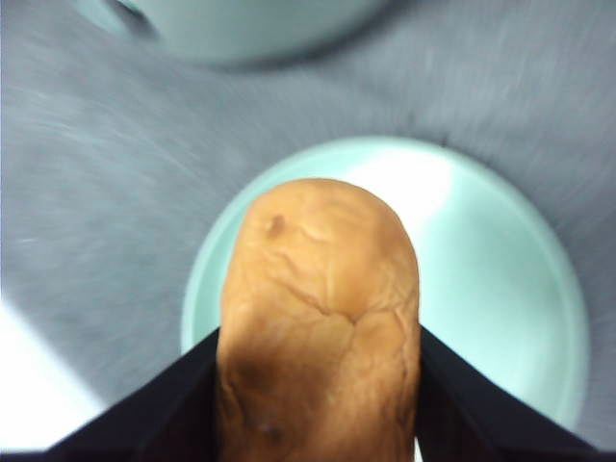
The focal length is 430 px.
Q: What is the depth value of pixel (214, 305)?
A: 249 millimeters from the camera.
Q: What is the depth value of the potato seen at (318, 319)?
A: 94 millimeters from the camera.
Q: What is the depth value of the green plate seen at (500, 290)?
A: 228 millimeters from the camera.
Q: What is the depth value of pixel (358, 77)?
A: 270 millimeters from the camera.
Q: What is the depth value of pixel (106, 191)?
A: 289 millimeters from the camera.
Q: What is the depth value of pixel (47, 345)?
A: 281 millimeters from the camera.
